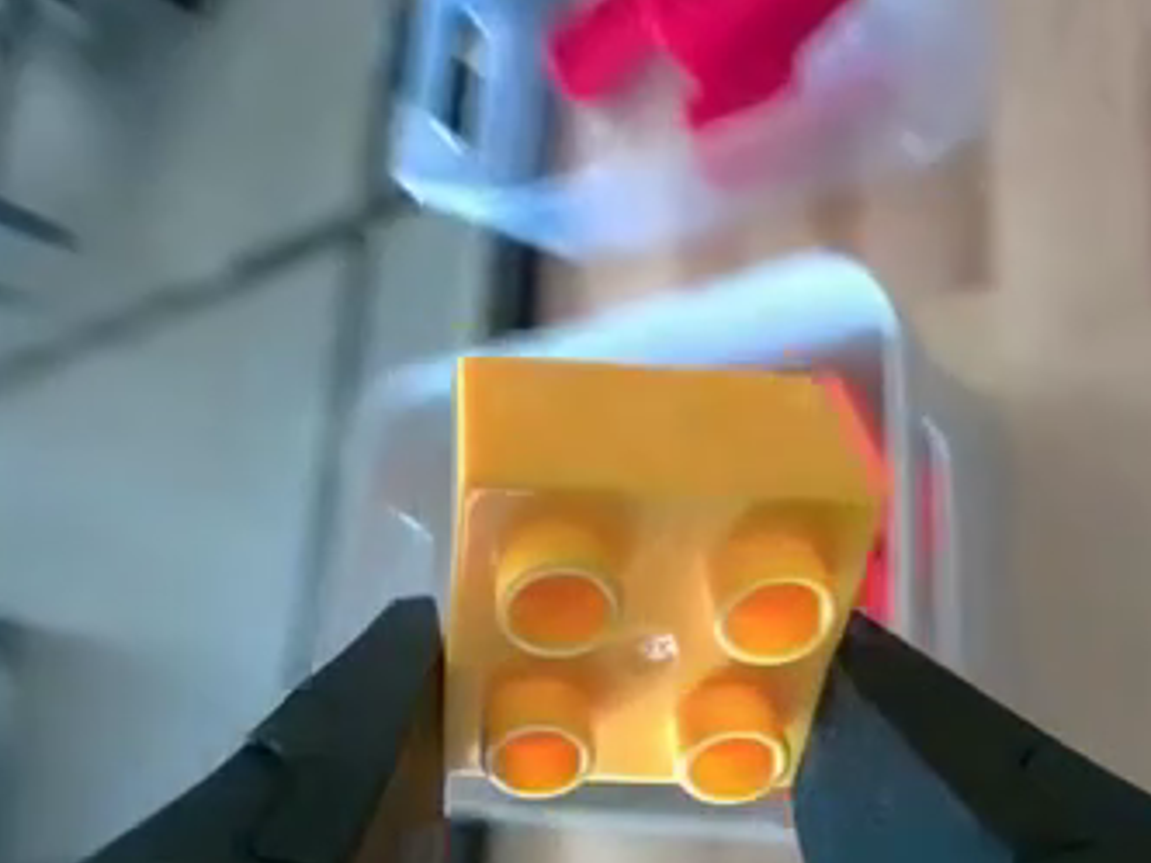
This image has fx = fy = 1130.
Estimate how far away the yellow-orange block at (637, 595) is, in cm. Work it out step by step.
Real size ≈ 3.2 cm
Endpoints: (447, 585), (856, 608)
Size in the image = √((856 − 447)² + (608 − 585)²) = 410 px
Distance from the camera = focal length × real size ÷ size in the image = 1130 × 3.2 ÷ 410 = 8.8 cm
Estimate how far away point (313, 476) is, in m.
2.22
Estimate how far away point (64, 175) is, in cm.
379.2
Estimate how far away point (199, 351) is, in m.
2.73
